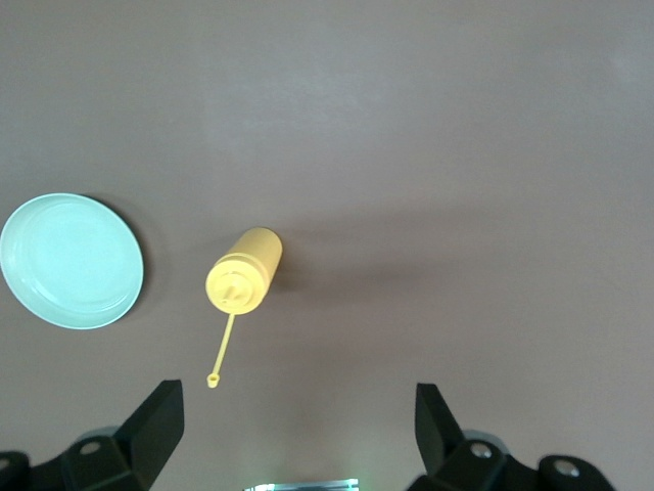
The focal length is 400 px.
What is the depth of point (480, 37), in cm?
50.5
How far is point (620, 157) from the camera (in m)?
0.54
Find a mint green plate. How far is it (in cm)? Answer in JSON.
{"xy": [69, 261], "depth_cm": 56.9}
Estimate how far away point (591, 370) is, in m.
0.62
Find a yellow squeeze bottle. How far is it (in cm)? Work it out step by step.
Location: (244, 275)
Endpoints: (205, 289), (247, 312)
Size in pixels = √((247 - 205)² + (312 - 289)²) = 48 px
True size ≈ 5.0 cm
Depth = focal length × true size / size in pixels = 400 × 5.0 / 48 = 41.7 cm
